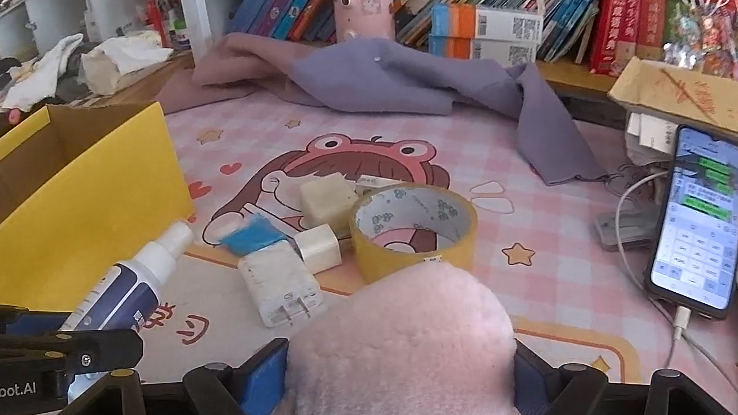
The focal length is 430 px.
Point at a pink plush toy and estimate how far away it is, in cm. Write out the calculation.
Location: (408, 350)
Opposite edges: (288, 362), (512, 369)
Size in pixels = sqrt((512 - 288)**2 + (369 - 362)**2) = 224 px
Real size ~ 6.6 cm
Depth = focal length * real size / size in pixels = 430 * 6.6 / 224 = 12.7 cm
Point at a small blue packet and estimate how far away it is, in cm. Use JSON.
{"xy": [251, 232], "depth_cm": 34.1}
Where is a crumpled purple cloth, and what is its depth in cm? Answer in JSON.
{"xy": [408, 82], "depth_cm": 50.5}
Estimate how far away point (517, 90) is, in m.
0.472
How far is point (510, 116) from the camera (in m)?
0.499
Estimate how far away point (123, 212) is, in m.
0.300
